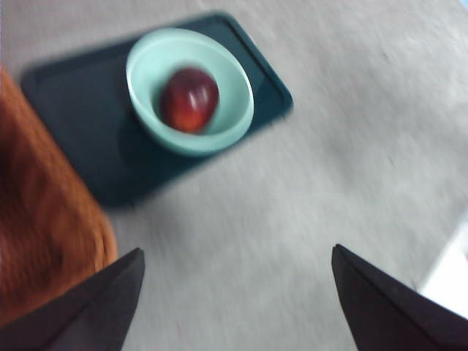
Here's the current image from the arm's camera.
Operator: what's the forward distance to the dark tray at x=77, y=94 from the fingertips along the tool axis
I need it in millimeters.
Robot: 232mm
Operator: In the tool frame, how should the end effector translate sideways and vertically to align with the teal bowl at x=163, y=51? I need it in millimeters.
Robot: left 79mm; up 71mm
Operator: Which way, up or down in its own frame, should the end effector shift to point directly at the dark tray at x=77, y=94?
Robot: up
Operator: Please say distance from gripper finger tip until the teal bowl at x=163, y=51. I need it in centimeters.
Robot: 28.0cm
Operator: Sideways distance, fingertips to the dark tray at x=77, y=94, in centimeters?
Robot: left 16.2cm
